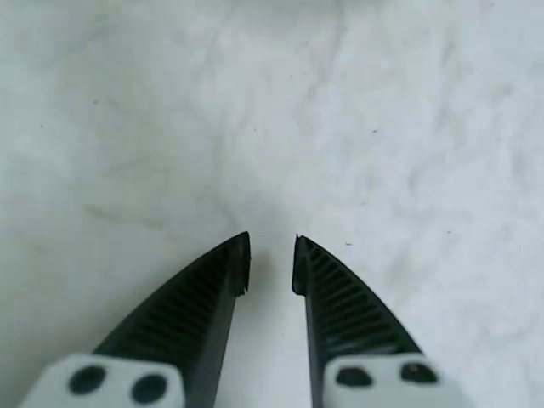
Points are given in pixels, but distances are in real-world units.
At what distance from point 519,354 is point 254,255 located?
10.6 centimetres

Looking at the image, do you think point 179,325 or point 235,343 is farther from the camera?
point 235,343

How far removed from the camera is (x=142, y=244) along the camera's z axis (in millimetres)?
146

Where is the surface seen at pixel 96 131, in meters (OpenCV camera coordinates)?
(-0.072, -0.028, 0.150)

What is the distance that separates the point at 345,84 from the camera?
0.154 metres

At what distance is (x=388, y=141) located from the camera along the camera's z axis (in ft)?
0.497

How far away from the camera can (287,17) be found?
0.513 ft

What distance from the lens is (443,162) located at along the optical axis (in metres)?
0.151

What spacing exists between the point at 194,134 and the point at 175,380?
9.8 centimetres

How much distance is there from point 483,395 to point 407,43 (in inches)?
5.46

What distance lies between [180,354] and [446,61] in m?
0.145

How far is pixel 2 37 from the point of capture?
153mm

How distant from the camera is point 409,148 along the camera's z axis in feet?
0.497

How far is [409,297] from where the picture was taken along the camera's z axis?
14.5cm

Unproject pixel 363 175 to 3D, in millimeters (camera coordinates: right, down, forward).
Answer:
(32, -11, 150)

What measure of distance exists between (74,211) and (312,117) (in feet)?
0.323

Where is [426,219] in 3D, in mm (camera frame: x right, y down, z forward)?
(56, 6, 149)

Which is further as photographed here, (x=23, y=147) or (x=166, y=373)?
(x=23, y=147)

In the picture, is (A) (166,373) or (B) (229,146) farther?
(B) (229,146)

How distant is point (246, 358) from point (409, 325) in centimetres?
6.2

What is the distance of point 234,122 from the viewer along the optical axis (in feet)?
0.496
